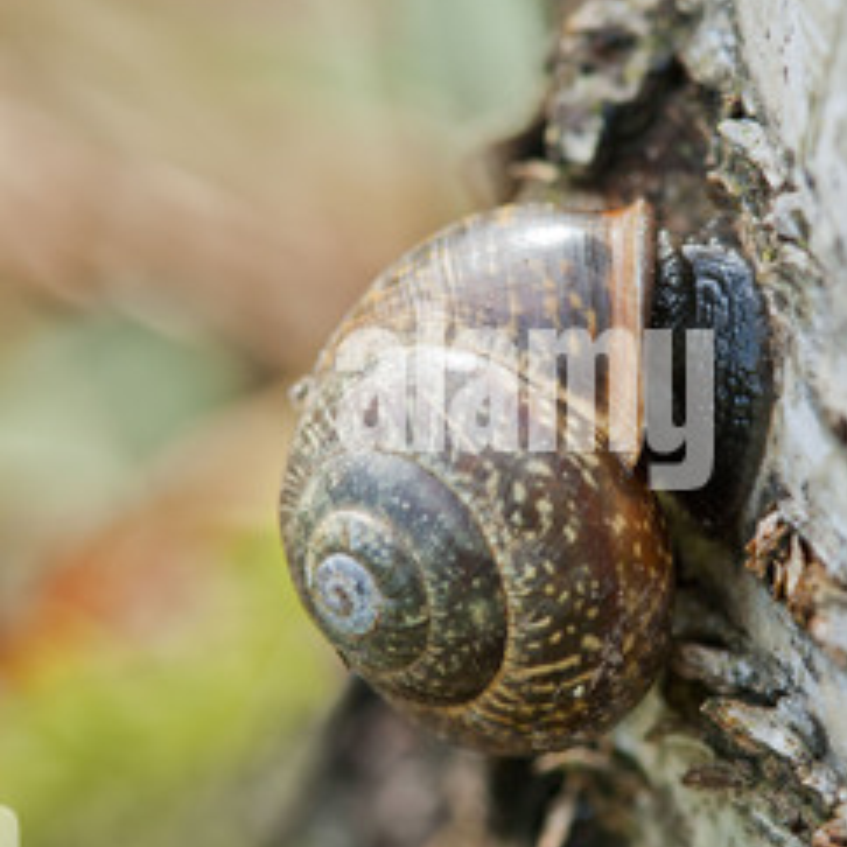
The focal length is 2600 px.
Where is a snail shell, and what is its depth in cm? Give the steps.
Position in the image: (477, 519)
Opposite edges: (484, 743), (498, 211)
Size in the image = √((498 - 484)² + (743 - 211)²) = 532 px
Physical size ≈ 2.0 cm
Depth = focal length × physical size / size in the image = 2600 × 2.0 / 532 = 9.8 cm
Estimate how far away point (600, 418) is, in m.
0.097
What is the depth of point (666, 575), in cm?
9.7
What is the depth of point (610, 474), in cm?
9.6
